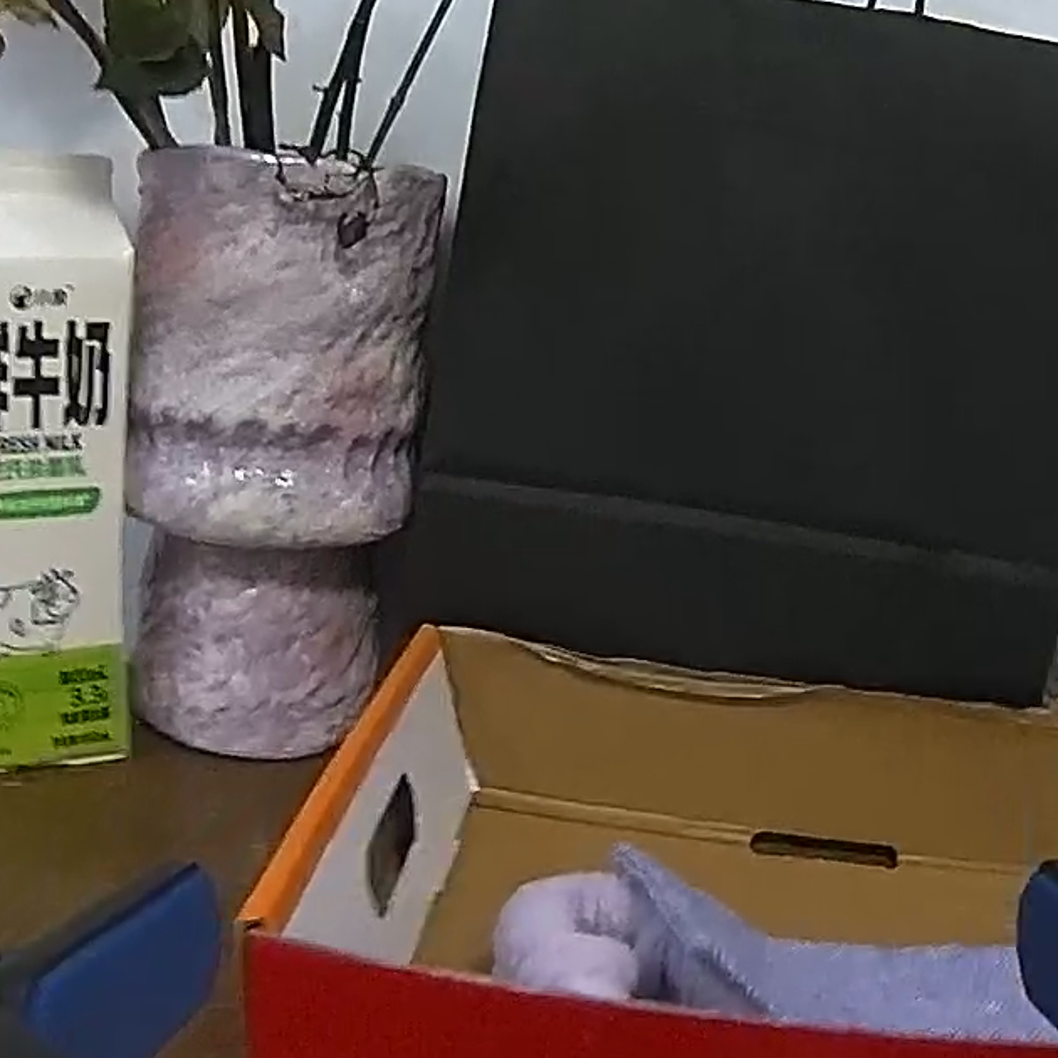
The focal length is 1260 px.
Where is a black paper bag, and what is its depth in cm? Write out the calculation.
Position in the image: (771, 333)
Edges: (717, 669), (826, 4)
Size in the image = √((826 − 717)² + (669 − 4)²) = 674 px
Physical size ≈ 25.9 cm
Distance = focal length × physical size ÷ size in the image = 1260 × 25.9 ÷ 674 = 48.4 cm
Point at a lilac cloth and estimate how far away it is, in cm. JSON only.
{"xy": [630, 931], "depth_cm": 31.7}
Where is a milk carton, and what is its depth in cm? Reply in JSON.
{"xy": [24, 324], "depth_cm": 41.1}
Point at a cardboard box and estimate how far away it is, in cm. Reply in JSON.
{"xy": [827, 810], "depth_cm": 48.5}
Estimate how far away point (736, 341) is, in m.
0.462
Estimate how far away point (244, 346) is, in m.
0.444
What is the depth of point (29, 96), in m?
0.543
